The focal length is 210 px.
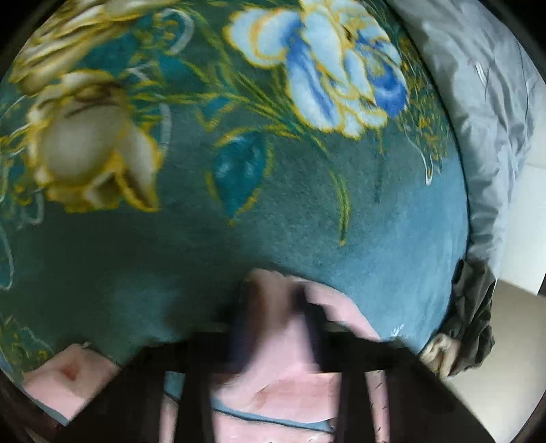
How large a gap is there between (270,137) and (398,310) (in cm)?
26.4

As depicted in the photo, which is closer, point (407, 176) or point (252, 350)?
point (252, 350)

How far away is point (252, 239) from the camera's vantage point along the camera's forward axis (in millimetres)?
130

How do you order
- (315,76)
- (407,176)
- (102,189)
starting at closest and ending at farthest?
(102,189)
(315,76)
(407,176)

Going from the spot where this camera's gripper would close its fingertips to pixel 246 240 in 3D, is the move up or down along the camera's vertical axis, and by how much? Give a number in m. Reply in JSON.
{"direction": "up", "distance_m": 0.029}

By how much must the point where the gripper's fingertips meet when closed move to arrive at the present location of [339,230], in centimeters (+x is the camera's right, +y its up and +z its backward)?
(5.4, 3.6, -2.9)

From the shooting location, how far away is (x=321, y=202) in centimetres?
14.8

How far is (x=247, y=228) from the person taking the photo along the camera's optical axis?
0.128 meters

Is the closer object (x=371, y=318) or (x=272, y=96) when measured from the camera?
(x=272, y=96)

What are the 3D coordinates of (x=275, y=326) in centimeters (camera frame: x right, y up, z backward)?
(0.2, -5.2, -10.7)

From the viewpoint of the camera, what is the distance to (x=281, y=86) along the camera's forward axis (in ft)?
0.385

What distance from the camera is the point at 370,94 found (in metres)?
0.147

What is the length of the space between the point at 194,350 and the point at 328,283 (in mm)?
125

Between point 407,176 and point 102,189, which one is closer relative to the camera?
point 102,189

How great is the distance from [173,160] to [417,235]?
261 millimetres

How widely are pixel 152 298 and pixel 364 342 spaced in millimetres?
117

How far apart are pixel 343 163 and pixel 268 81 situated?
0.271 feet

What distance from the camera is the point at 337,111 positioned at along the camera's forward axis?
13.9 centimetres

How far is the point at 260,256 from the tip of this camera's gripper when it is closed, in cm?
2.1

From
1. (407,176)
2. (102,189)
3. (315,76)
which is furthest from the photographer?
(407,176)

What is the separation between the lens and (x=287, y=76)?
0.383ft

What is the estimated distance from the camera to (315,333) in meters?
0.083

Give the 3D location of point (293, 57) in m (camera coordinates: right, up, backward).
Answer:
(0.016, 0.130, -0.114)

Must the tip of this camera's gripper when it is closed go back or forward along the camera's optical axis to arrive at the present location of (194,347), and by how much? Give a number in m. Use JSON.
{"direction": "back", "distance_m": 0.063}

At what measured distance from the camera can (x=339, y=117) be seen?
0.140 metres

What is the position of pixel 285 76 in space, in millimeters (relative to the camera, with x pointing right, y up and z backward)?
(10, 109, -116)
